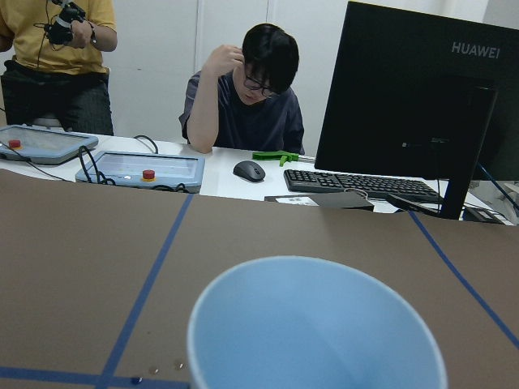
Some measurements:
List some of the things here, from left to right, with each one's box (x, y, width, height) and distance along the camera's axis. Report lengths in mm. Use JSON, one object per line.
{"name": "black computer mouse", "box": [233, 160, 32, 22], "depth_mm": 1067}
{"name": "black keyboard", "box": [284, 169, 157, 34], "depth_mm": 1047}
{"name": "black computer monitor", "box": [315, 2, 204, 216], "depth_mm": 732}

